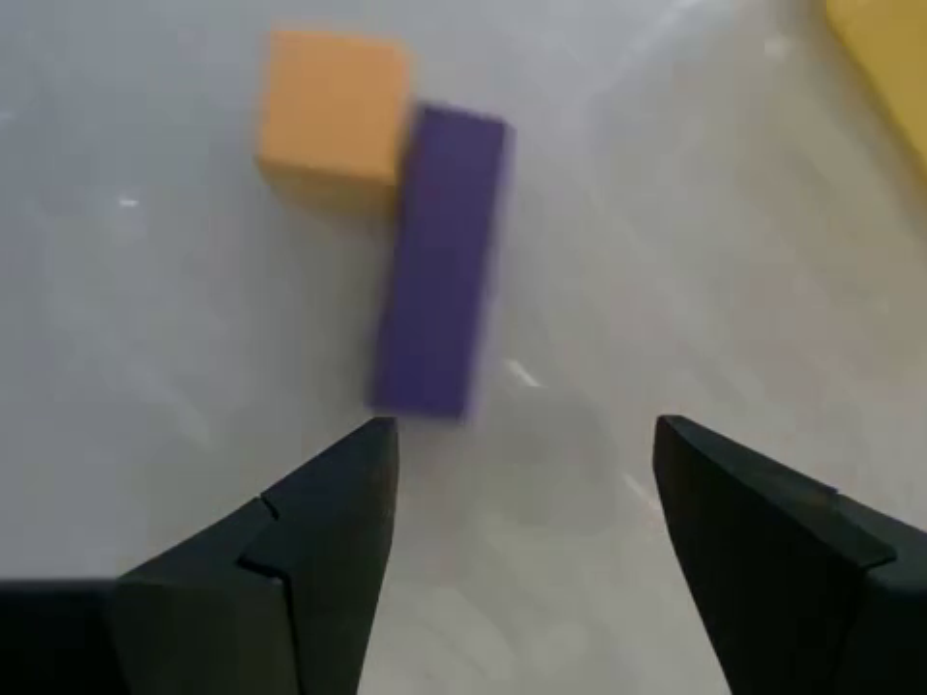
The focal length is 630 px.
If the gripper moves 10 centimetres in the direction it points, is it still short of the orange cube, or not?
Answer: No
In this camera frame, is the purple bar above or below where the gripper is pointing, i.e. should it move up or down?
Answer: Up
alignment move for the orange cube?
Answer: 4 centimetres to the left, then 6 centimetres up
How far must the end effector move forward until its tips are level with the purple bar?
Answer: 5 centimetres
How big is the sideways gap from the hand to the purple bar, and which way?
Answer: 2 centimetres to the left
